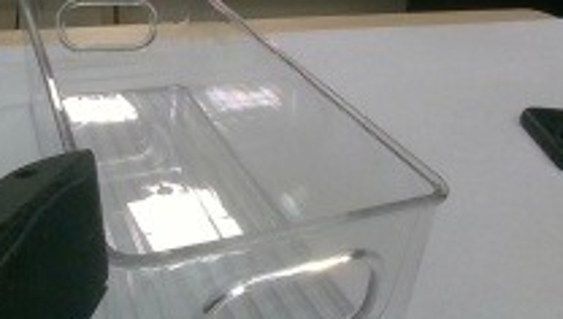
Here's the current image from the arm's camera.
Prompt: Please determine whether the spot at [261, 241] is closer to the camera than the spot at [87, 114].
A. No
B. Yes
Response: B.

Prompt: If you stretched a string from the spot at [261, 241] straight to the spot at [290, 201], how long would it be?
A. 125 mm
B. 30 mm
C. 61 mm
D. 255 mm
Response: A.

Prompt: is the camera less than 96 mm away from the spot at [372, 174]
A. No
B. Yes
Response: A.

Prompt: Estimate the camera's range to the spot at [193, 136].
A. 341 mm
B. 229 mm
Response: A.

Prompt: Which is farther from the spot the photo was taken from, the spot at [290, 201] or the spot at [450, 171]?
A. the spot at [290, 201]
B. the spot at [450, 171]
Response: B.

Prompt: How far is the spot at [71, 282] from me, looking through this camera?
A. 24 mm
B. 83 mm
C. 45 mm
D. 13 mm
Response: B.

